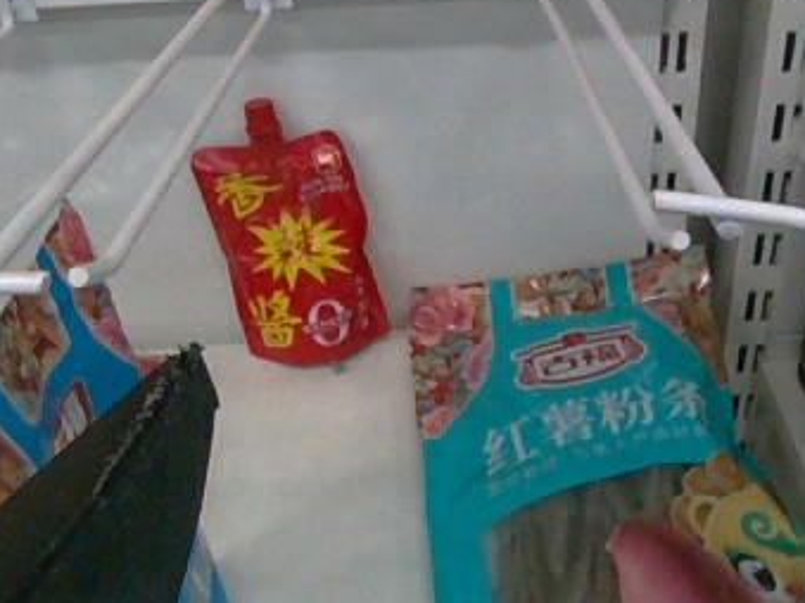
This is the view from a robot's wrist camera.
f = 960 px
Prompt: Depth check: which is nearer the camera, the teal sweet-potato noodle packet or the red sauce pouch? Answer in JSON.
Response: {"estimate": "teal sweet-potato noodle packet"}

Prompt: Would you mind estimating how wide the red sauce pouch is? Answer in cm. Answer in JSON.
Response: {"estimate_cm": 9.1}

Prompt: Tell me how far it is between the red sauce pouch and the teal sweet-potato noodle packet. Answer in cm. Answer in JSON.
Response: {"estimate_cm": 27.5}

